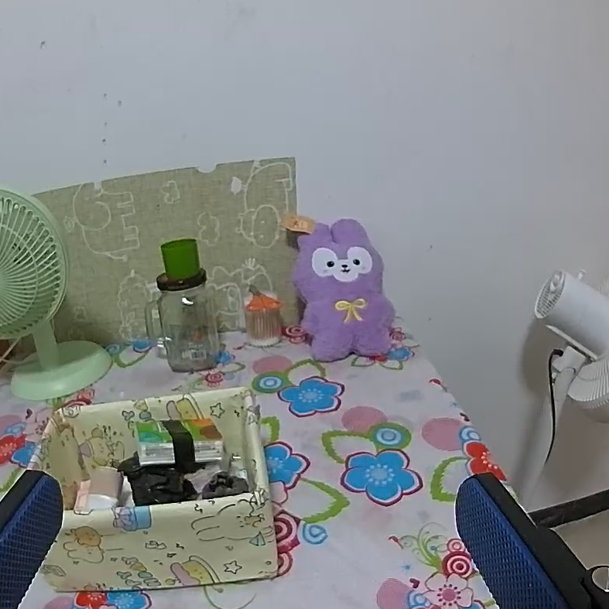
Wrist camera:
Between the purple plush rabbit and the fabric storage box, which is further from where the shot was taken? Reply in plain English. Seen from the camera, of the fabric storage box and the purple plush rabbit the further one is the purple plush rabbit.
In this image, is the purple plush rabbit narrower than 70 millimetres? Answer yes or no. no
